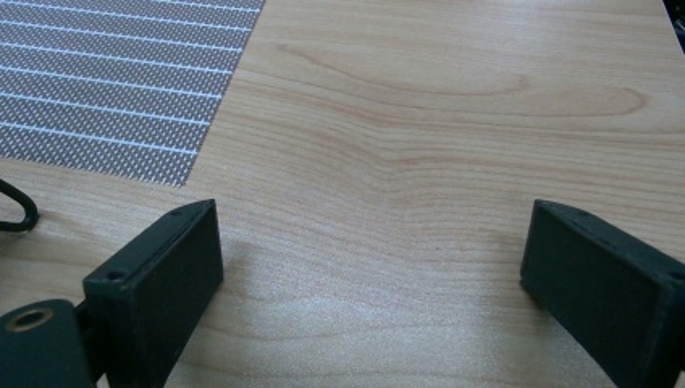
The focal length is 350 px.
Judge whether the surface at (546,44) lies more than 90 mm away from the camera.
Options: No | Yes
Yes
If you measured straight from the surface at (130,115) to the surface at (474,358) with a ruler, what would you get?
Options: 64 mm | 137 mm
137 mm
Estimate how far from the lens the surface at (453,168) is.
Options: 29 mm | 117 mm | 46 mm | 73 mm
117 mm
